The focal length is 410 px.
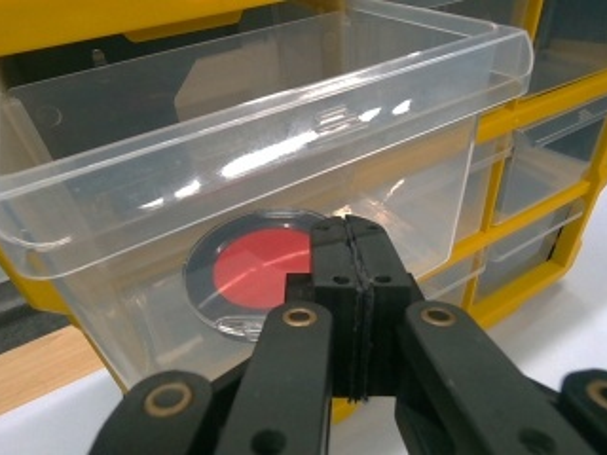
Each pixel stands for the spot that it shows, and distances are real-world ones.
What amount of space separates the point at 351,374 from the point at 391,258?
0.03 m

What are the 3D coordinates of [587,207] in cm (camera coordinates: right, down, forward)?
(24.5, -1.7, 35.5)

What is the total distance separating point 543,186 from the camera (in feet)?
1.04

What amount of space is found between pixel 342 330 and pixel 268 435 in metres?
0.04

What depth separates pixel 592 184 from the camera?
0.34m

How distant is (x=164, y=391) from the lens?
0.06m

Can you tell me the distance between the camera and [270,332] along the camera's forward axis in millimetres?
71

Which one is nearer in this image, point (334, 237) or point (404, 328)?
point (404, 328)

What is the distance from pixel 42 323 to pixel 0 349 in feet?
0.41

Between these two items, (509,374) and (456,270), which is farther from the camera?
(456,270)

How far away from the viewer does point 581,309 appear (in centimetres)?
38.8

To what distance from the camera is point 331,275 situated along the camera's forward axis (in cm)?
8.6

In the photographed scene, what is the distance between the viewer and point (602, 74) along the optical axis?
0.926ft

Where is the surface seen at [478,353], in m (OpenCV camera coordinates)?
(0.028, 0.020, 0.065)

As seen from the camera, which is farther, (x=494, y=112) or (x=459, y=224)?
(x=459, y=224)

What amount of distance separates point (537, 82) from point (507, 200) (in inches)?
3.25

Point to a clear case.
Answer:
[253,272]

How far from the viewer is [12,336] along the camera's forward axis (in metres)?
1.23
